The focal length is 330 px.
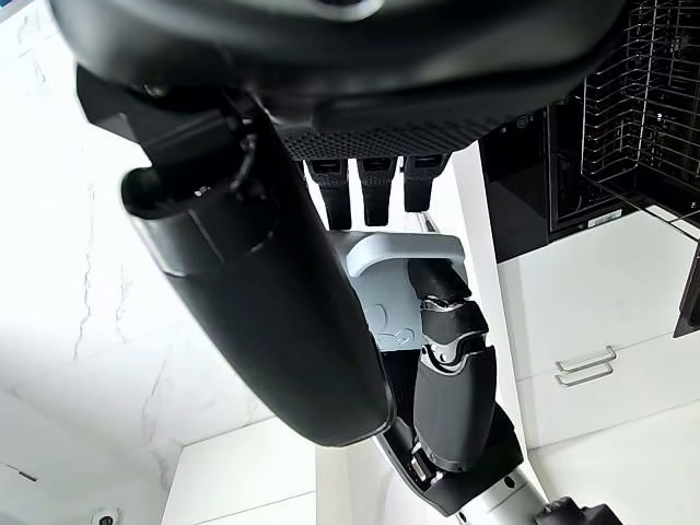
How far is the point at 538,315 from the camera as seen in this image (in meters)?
0.673

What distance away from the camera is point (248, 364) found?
7.3cm

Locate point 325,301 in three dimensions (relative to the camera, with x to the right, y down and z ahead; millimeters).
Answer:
(-5, 6, 72)

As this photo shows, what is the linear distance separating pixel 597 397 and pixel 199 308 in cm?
105.7

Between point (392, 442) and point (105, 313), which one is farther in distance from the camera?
point (105, 313)

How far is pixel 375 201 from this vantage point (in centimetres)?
15.3

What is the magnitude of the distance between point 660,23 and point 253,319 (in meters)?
0.686

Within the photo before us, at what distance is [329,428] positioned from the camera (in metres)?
0.087

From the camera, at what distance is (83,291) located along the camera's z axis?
1082 mm

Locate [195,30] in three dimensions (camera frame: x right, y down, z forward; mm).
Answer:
(-19, -30, 41)

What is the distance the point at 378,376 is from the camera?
0.296ft

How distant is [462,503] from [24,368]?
169.4 cm

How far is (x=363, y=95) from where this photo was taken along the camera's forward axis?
0.171 feet

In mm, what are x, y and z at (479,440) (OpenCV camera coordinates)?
(68, 87, 171)

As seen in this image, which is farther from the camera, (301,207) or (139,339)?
(139,339)

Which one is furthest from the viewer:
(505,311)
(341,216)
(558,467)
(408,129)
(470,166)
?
(558,467)

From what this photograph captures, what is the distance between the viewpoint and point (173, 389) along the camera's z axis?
4.445ft

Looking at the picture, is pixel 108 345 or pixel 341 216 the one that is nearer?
pixel 341 216

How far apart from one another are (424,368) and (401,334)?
2.1 centimetres

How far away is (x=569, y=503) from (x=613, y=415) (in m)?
0.913

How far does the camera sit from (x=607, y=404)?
0.846m

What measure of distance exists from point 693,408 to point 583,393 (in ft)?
1.230

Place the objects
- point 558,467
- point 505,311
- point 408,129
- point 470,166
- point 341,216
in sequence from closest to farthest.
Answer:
point 408,129, point 341,216, point 470,166, point 505,311, point 558,467
